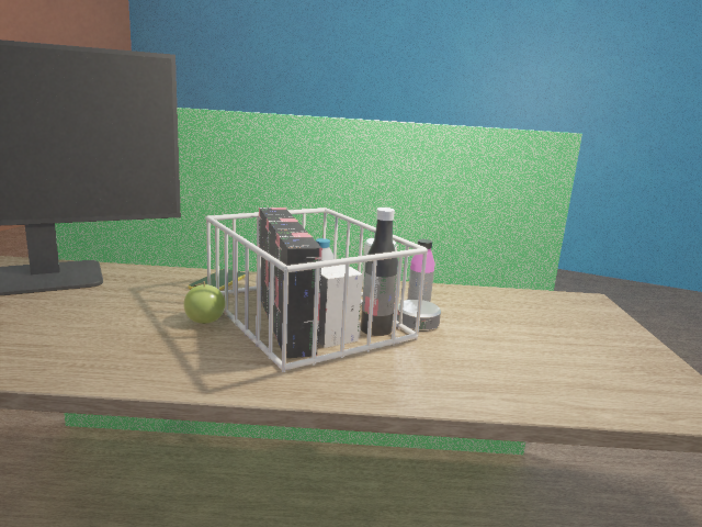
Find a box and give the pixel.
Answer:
[302,283]

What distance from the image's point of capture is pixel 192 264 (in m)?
1.658

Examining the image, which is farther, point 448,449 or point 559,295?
point 448,449

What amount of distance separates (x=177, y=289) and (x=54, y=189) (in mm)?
323

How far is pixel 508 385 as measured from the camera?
858 mm

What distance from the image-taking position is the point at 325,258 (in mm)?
1156

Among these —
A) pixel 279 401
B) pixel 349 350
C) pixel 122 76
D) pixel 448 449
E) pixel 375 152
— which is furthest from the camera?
pixel 448 449

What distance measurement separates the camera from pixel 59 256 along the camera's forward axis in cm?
165.9

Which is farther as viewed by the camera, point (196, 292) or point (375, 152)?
point (375, 152)

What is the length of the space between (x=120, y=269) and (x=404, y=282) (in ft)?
2.245

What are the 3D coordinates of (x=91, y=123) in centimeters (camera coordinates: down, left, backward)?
(-28.9, 53.7, -112.9)

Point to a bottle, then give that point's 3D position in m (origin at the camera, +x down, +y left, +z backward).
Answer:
(382, 278), at (0.026, -0.056, -0.971)

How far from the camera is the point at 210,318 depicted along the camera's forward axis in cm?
98.8

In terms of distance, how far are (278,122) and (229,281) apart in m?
0.543

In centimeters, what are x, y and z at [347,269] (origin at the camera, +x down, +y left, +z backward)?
(1.0, 0.6, -86.6)

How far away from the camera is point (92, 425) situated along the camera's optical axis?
183.5cm

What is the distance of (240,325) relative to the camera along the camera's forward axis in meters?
0.987

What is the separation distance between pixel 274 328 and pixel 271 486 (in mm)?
845

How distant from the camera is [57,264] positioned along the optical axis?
1187 millimetres
